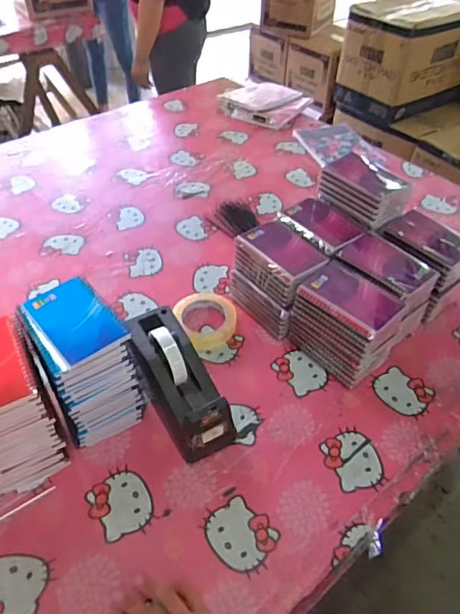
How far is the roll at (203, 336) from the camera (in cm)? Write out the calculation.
Edges: (173, 313), (237, 313)
True span ~ 10.8 cm
Span in the image = 237 - 173 = 64 px
Focal length ~ 480 px
Depth = focal length * true span / span in the image = 480 * 10.8 / 64 = 81.0 cm
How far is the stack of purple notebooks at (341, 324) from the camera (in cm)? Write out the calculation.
Edges: (298, 287), (387, 358)
True span ~ 17.4 cm
Span in the image = sqrt((387 - 298)**2 + (358 - 287)**2) = 114 px
Depth = focal length * true span / span in the image = 480 * 17.4 / 114 = 73.3 cm
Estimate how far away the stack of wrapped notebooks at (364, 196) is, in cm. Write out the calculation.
Edges: (322, 167), (401, 214)
True span ~ 15.9 cm
Span in the image = sqrt((401 - 322)**2 + (214 - 167)**2) = 92 px
Depth = focal length * true span / span in the image = 480 * 15.9 / 92 = 83.0 cm
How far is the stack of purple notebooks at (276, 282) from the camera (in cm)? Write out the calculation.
Edges: (293, 230), (247, 312)
True span ~ 15.7 cm
Span in the image = sqrt((293 - 247)**2 + (312 - 230)**2) = 94 px
Depth = focal length * true span / span in the image = 480 * 15.7 / 94 = 80.2 cm
